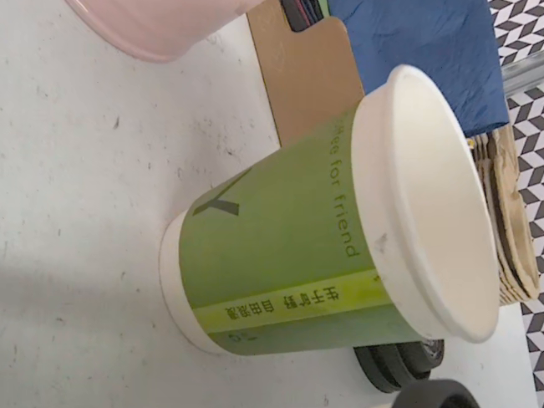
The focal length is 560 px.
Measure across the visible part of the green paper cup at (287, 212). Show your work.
Real span ~ 12.2 cm
Opposite edges: (175, 218), (484, 202)
Apparent span = sqrt((484 - 175)**2 + (218 - 202)**2) = 309 px
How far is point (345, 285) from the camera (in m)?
0.187
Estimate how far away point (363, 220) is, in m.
0.178
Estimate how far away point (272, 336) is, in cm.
21.6
